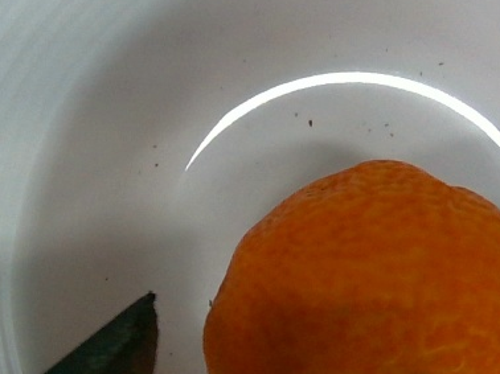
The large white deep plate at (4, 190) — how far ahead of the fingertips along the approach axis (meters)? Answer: 0.024 metres in the pointing direction.
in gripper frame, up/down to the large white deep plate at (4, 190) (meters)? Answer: It's 0.016 metres up.
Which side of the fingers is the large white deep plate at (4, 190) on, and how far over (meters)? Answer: Estimate: 0.076 metres left.
